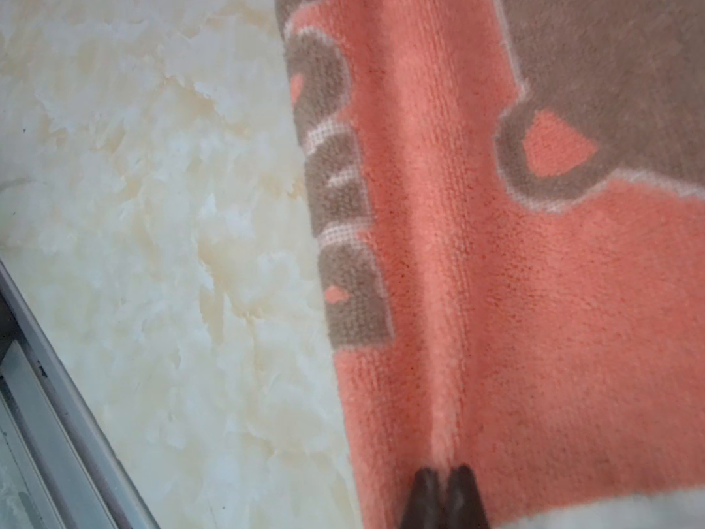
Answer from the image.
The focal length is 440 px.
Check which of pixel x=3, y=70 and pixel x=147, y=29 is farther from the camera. pixel x=3, y=70
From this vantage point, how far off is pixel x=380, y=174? 13.0 centimetres
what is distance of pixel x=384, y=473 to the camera 10.8 centimetres
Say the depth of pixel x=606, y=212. 10.7 centimetres
